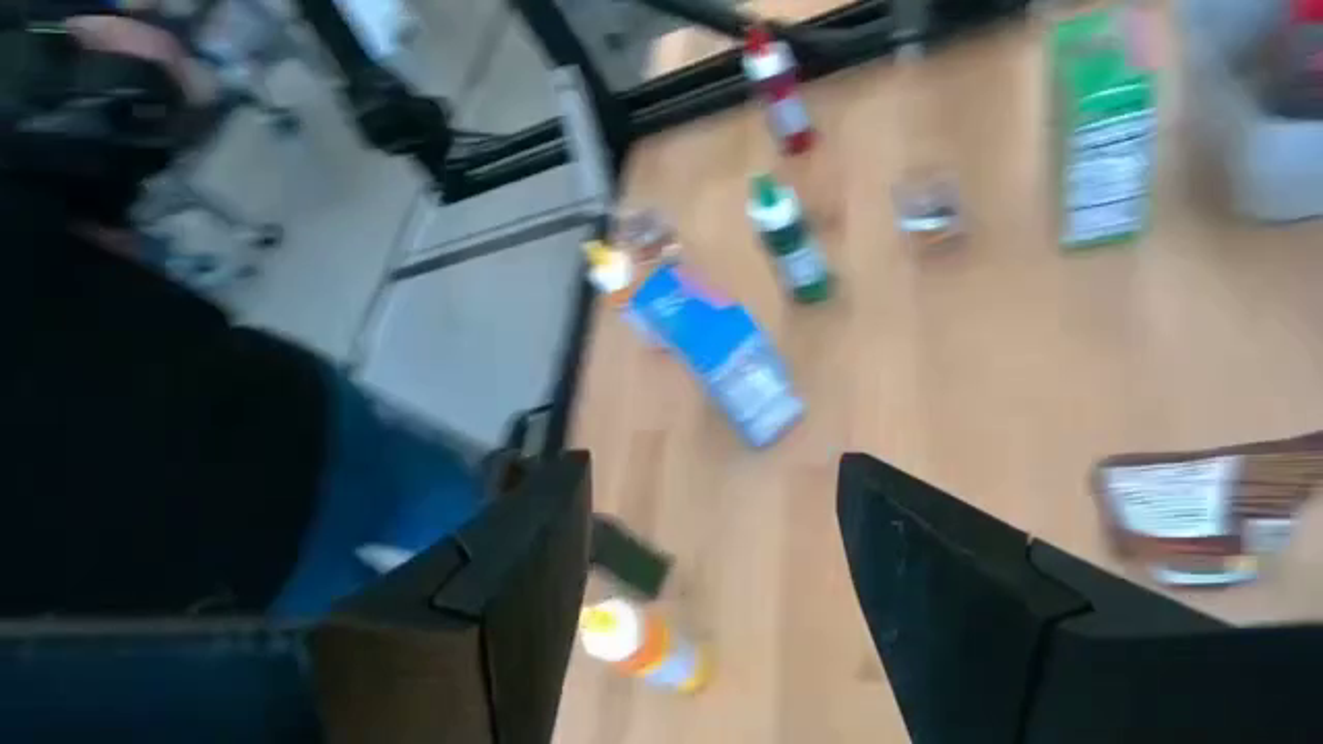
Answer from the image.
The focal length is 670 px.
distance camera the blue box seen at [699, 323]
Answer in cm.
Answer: 38.3 centimetres
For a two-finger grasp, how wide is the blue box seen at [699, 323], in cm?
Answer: 4.5 centimetres
